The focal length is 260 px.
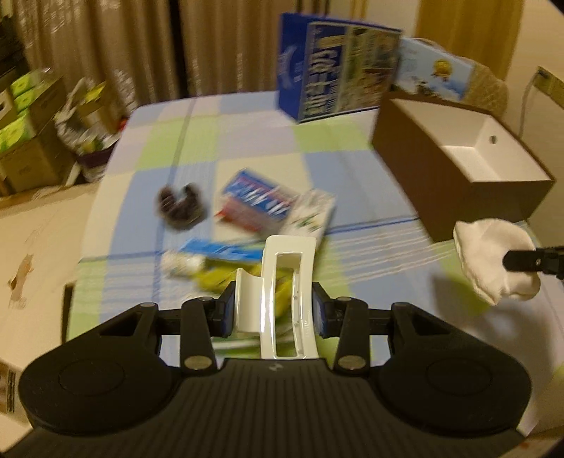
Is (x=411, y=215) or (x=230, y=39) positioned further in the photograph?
(x=230, y=39)

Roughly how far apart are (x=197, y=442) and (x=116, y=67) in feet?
5.58

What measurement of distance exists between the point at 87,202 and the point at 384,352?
91.7 centimetres

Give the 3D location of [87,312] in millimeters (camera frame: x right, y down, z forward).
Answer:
(-224, 106, 242)

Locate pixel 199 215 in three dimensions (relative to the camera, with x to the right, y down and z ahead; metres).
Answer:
(-0.098, -0.010, 0.329)

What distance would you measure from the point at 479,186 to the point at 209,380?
1.089 ft

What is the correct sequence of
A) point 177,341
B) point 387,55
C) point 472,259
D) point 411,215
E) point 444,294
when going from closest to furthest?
point 472,259, point 177,341, point 444,294, point 411,215, point 387,55

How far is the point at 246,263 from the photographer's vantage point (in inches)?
10.77

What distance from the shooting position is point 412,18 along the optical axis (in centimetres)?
50.4

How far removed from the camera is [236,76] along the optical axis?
1318 mm

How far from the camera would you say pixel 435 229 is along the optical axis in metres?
0.32

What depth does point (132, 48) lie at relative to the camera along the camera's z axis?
1053 mm

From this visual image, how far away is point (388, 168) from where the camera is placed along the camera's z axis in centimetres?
42.4

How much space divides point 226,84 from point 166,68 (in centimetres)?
36.7

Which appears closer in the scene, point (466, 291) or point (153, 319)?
point (153, 319)

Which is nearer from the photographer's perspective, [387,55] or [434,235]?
[434,235]

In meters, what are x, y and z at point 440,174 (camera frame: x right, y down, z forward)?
(0.216, -0.065, 0.294)

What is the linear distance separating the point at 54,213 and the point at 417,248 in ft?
3.42

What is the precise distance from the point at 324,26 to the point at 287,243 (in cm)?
42.0

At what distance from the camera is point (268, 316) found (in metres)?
0.13

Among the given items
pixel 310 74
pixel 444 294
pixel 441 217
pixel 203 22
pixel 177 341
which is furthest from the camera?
pixel 203 22

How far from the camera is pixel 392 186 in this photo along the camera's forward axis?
40.3cm

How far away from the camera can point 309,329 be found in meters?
0.12
